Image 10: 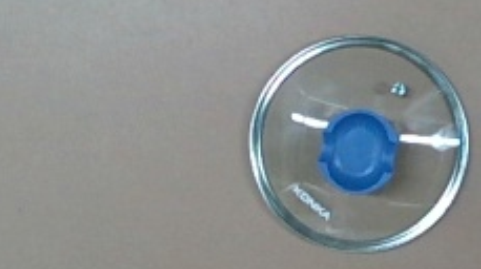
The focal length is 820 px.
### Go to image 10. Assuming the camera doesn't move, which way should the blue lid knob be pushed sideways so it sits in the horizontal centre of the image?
Left.

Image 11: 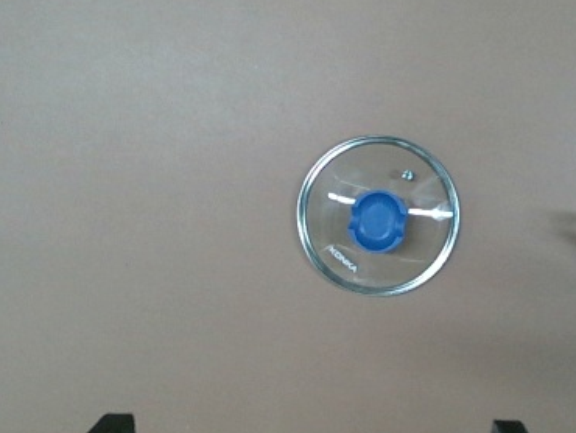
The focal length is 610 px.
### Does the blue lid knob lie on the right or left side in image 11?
Right.

